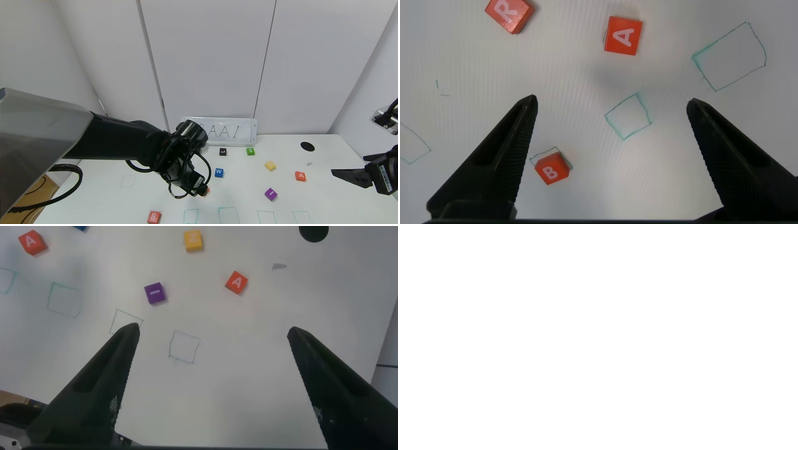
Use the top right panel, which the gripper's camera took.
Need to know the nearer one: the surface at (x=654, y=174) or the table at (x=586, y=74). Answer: table at (x=586, y=74)
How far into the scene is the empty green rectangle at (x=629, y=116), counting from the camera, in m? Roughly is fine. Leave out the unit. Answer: 0.22
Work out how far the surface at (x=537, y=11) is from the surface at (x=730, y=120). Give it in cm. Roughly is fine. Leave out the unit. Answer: 23
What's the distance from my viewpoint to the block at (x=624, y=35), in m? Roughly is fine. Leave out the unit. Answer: 0.18
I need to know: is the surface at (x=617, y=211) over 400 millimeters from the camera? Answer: No.
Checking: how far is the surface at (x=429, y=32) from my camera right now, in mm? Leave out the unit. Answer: 196
